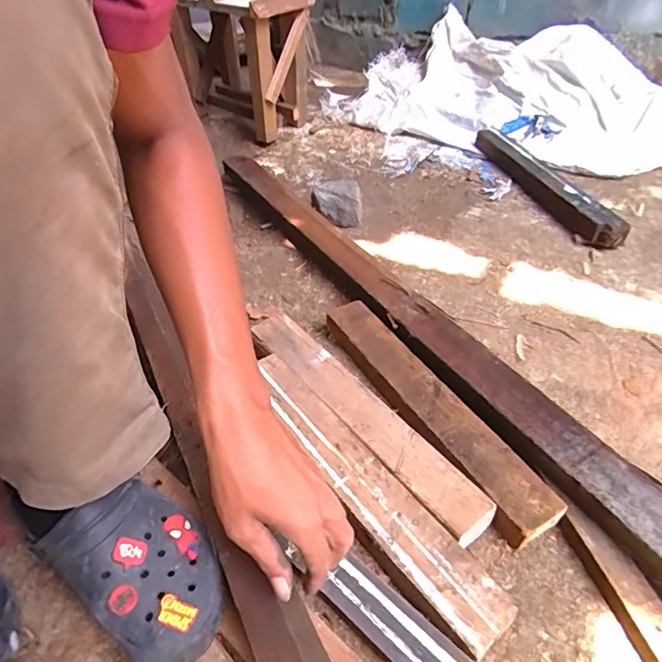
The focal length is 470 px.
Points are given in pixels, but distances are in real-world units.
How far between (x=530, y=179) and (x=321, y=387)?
28.81 inches

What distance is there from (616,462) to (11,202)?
0.546m

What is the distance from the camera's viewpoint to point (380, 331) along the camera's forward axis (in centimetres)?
67.7

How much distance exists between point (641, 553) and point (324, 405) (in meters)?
0.348

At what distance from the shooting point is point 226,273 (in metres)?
0.366

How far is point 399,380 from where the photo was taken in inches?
24.02

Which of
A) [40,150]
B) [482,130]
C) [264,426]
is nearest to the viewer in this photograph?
[40,150]

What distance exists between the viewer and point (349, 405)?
0.581 meters

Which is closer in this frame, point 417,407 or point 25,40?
point 25,40

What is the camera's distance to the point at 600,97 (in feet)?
3.995

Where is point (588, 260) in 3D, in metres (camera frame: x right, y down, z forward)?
(0.465, -0.126, 0.858)

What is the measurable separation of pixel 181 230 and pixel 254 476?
0.595ft

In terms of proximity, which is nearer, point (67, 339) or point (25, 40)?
point (25, 40)

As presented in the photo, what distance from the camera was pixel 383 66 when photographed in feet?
4.521

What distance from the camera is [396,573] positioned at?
47.1 centimetres

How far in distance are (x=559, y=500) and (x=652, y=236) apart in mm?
685

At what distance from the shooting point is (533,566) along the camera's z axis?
1.570 ft

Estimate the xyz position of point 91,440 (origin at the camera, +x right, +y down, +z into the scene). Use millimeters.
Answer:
(-146, 67, 287)

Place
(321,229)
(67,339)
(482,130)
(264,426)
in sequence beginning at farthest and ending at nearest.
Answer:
1. (482,130)
2. (321,229)
3. (264,426)
4. (67,339)

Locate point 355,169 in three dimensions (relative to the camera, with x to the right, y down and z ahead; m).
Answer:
(0.059, -0.384, 1.135)

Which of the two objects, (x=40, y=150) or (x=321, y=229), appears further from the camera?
(x=321, y=229)

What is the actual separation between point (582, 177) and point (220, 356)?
103.9 cm

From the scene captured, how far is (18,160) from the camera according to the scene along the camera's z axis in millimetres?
176
